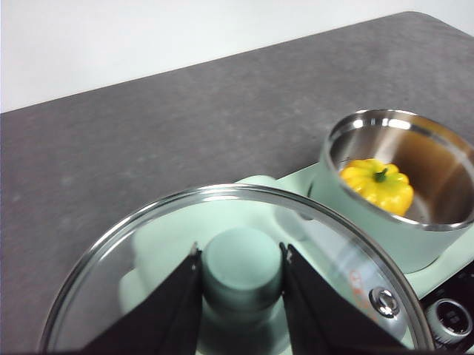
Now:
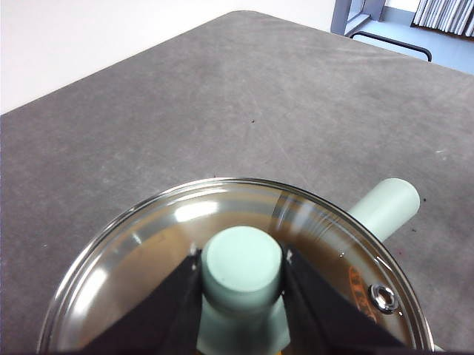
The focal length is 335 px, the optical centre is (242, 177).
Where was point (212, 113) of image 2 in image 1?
[374, 86]
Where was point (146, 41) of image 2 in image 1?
[334, 23]
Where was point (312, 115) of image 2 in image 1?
[456, 106]
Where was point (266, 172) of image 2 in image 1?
hidden
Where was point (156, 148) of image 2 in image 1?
[331, 99]
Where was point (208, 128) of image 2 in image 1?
[370, 95]
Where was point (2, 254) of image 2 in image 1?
[238, 131]
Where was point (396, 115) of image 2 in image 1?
out of view
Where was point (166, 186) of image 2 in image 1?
[334, 124]
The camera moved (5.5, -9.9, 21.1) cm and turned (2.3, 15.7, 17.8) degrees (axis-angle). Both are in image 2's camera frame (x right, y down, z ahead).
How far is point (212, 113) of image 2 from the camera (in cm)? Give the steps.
In image 1: (374, 86)
Lens distortion: small
With the camera's turn undone = (374, 86) rotated by (-2.3, -15.7, -17.8) degrees = (247, 85)
Disparity in x = 247 - 212 = 35 px
Pixels from centre = 247 - 242 = 5 px
Depth = (focal length * move right - pixels from centre * move ahead) / disparity = (335 * 5.5 - 5 * 21.1) / 35 = (1842.5 - 105.5) / 35 = 1737 / 35 = 49.6 cm
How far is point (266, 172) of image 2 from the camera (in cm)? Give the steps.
In image 1: hidden, so can't triangulate
Depth: about 41.6 cm
